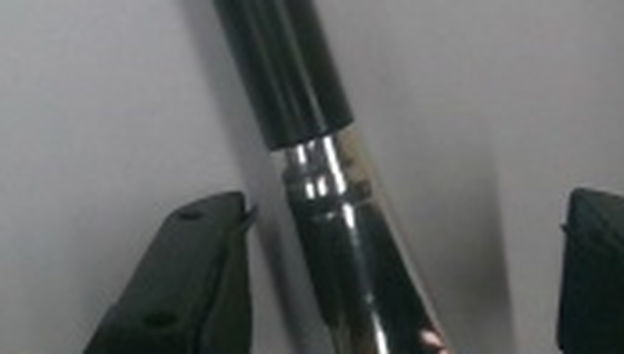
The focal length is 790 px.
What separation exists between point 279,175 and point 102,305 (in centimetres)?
3.0

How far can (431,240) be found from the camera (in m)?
0.114

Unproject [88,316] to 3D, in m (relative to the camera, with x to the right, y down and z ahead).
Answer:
(-0.030, 0.019, 0.107)

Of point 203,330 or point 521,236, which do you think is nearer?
point 203,330

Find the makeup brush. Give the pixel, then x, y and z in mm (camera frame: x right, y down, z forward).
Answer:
(344,258), at (4, 11, 105)

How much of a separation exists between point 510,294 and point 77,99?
68 millimetres

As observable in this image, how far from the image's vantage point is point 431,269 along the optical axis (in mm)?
114

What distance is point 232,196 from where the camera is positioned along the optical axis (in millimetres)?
106

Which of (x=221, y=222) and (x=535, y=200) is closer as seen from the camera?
(x=221, y=222)

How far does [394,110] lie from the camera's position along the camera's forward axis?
0.111m

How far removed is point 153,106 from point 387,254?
3.7 cm

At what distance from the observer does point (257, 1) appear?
0.329 ft

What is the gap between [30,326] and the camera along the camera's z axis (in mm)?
106

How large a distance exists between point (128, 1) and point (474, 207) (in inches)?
2.21

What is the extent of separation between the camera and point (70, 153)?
104 mm

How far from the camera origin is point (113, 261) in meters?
0.107

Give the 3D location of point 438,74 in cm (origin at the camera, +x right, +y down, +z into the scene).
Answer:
(1.8, -1.5, 11.2)
